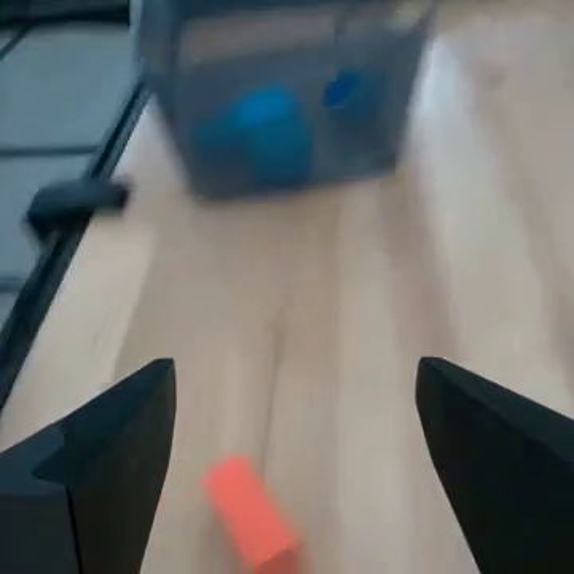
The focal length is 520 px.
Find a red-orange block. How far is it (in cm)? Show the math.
Pixel: (265, 539)
Endpoints: (230, 536), (277, 506)
Span in pixels = √((277 − 230)² + (536 − 506)²) = 56 px
Physical span ≈ 1.6 cm
Depth = focal length × physical span ÷ span in pixels = 520 × 1.6 ÷ 56 = 14.9 cm
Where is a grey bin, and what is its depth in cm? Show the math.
Pixel: (279, 77)
Endpoints: (157, 99), (408, 99)
Span in pixels = 408 − 157 = 251 px
Physical span ≈ 12.0 cm
Depth = focal length × physical span ÷ span in pixels = 520 × 12.0 ÷ 251 = 24.9 cm
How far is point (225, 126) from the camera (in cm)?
24.1
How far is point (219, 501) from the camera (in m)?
0.16
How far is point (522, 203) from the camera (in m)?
0.25
